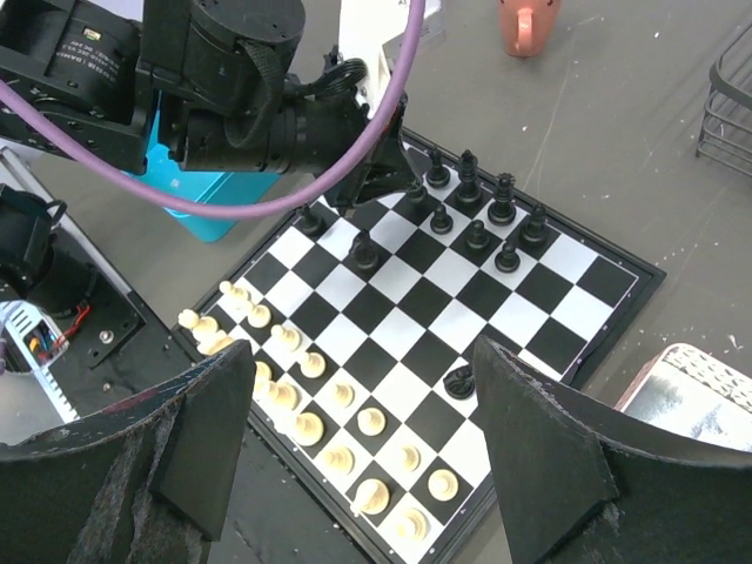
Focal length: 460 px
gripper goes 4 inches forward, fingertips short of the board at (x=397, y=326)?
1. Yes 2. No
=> 1
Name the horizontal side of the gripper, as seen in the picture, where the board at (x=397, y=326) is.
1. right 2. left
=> 1
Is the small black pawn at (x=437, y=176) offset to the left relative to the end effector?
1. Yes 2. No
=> 2
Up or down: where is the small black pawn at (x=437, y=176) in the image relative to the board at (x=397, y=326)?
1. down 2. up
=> 2
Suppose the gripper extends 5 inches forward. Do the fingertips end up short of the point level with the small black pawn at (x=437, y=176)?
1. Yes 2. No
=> 1
